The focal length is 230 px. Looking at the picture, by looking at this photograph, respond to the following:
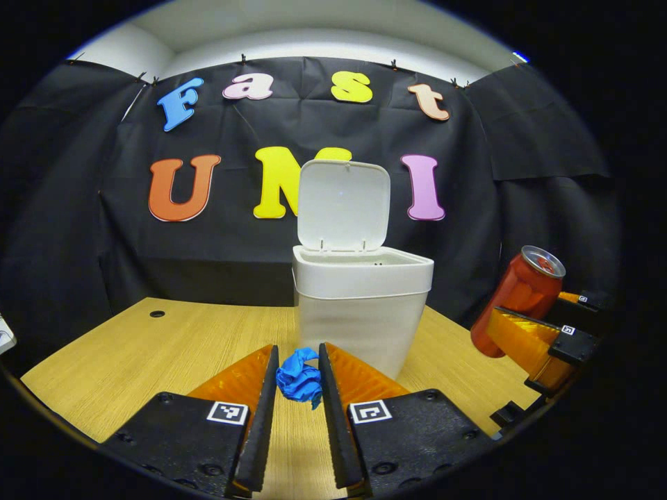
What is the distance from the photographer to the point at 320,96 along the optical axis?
2.298 ft

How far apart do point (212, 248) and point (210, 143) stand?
43.6 centimetres

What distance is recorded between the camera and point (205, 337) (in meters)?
0.442

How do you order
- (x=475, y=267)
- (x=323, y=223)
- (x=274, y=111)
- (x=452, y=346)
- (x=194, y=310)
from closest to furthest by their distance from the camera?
(x=323, y=223) < (x=452, y=346) < (x=194, y=310) < (x=274, y=111) < (x=475, y=267)

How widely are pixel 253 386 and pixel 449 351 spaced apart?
545 millimetres

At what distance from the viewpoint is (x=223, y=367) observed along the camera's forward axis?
345 mm

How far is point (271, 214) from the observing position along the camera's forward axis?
0.690m

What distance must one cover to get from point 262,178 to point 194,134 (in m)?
0.352

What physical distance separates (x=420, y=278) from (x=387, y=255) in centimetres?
15.3

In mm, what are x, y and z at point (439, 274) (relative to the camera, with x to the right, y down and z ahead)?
(430, 108, 819)

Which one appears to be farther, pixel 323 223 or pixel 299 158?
pixel 299 158

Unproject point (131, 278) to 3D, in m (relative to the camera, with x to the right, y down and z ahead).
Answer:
(-0.746, 0.120, 0.568)

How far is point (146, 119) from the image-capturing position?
20.25 inches

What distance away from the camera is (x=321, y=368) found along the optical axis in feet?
0.388

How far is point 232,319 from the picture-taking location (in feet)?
1.863

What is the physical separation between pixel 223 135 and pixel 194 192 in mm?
265

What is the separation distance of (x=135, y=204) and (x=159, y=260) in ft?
0.865

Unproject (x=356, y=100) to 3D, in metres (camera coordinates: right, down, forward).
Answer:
(0.122, -0.699, 0.720)

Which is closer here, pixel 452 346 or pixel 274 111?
pixel 452 346

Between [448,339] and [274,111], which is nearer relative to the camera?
[448,339]

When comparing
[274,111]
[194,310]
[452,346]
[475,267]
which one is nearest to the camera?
[452,346]

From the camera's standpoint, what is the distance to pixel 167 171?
580mm

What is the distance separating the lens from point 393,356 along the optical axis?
0.286 metres
